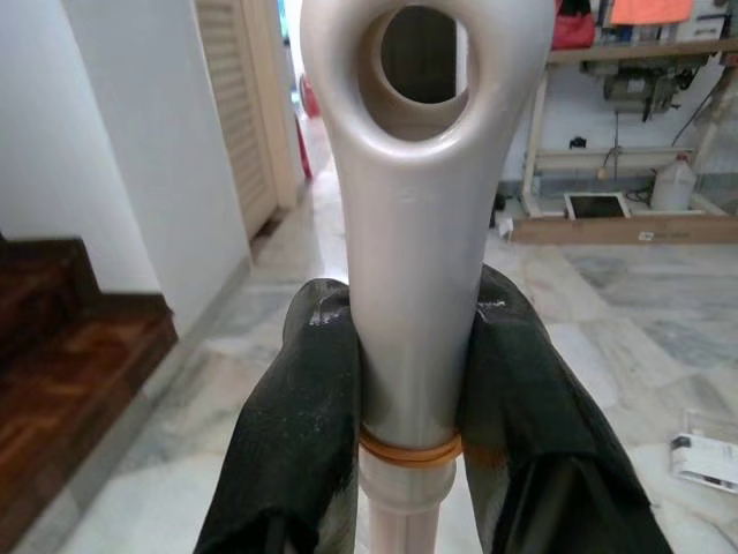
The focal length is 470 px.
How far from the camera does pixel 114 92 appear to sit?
1.00 metres

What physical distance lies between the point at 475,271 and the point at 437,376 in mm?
18

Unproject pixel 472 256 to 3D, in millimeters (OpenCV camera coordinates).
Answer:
(16, -3, 73)

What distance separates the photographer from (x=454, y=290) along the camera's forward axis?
70mm

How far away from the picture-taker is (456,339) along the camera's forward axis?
7.3 centimetres

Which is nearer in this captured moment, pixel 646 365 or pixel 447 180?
pixel 447 180

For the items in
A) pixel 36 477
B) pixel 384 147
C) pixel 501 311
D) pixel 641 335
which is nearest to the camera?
pixel 384 147

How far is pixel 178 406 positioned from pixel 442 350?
1.20m

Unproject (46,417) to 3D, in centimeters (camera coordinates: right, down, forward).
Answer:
(-61.1, 26.8, 88.3)

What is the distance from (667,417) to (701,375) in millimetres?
186

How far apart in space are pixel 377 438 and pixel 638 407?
1.12m

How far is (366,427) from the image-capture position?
0.08 metres

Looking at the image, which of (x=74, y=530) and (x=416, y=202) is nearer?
(x=416, y=202)

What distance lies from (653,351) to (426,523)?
1264 mm

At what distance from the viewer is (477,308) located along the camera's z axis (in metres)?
0.08

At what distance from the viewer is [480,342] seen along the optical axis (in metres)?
0.07

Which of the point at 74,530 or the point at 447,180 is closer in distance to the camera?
the point at 447,180

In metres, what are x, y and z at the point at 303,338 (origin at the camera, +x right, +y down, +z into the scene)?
(-0.010, 0.009, 0.069)

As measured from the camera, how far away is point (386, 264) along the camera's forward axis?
0.228 feet

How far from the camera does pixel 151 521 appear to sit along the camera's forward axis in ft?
2.85

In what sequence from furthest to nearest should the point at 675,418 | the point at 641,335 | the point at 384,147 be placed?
the point at 641,335
the point at 675,418
the point at 384,147

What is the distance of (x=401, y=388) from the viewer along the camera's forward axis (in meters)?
0.08

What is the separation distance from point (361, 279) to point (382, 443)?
0.106 feet
